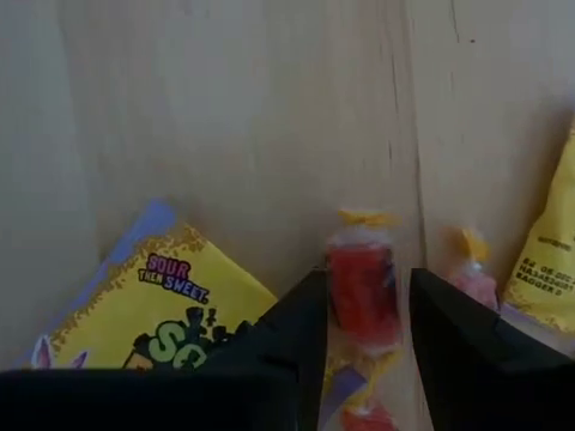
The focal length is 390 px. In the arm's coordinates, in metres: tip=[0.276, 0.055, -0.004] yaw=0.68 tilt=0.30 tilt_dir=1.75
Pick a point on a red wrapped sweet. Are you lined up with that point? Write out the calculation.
Red wrapped sweet: at (362, 278)
Going straight down, the gripper lands at: (359, 283)
Offset right in the picture ≈ 0.000 m
Offset up in the picture ≈ 0.002 m
Picture right, in the arm's axes = (cos(yaw), sin(yaw)) = (cos(0.68), sin(0.68)) = (0.778, 0.629)
Picture up, in the arm's axes = (-sin(yaw), cos(yaw)) = (-0.629, 0.778)
Move = offset right × picture right + offset up × picture up = 0.000 × (0.778, 0.629) + 0.002 × (-0.629, 0.778) = (-0.001, 0.002) m
Target = tip + move = (0.276, 0.055) + (-0.001, 0.002) = (0.275, 0.057) m
Distance to move = √((-0.001)² + 0.002²) = 0.002 m
Lined up (within 0.02 m)? 0.002 < 0.02, so yes
